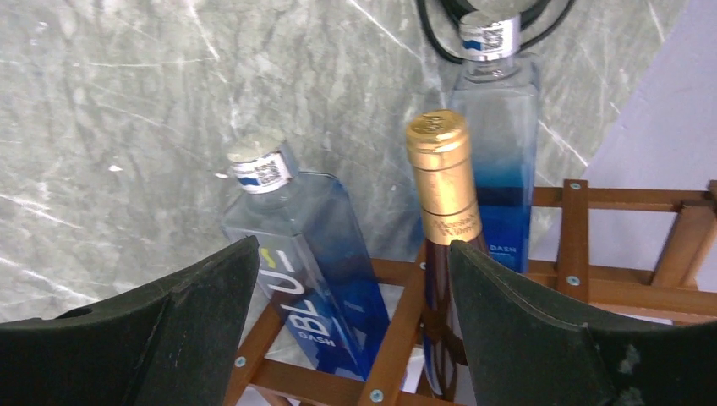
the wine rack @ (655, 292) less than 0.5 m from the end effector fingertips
yes

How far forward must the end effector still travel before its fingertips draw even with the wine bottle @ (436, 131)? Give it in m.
0.043 m

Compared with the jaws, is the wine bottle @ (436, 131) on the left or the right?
right

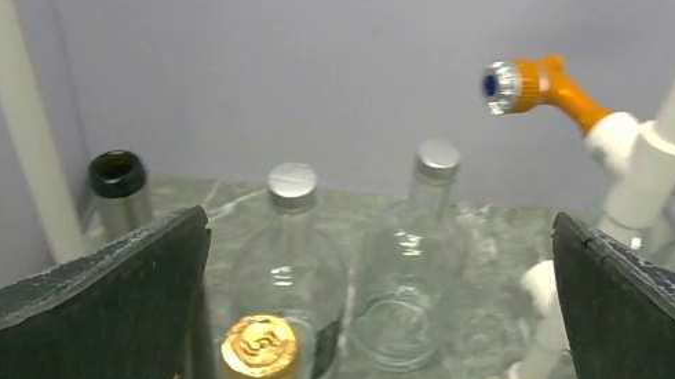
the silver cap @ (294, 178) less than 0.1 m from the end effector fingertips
no

